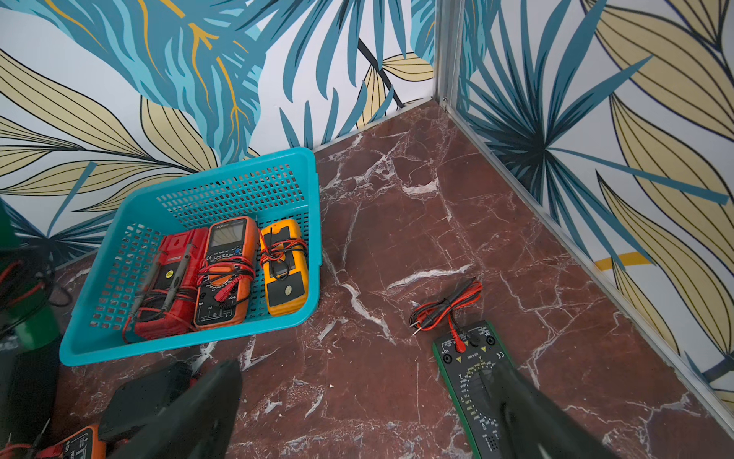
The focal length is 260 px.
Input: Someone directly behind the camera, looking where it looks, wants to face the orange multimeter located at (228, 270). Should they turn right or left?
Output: Left.
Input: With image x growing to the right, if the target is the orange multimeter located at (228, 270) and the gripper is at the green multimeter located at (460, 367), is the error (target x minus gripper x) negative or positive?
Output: Negative.
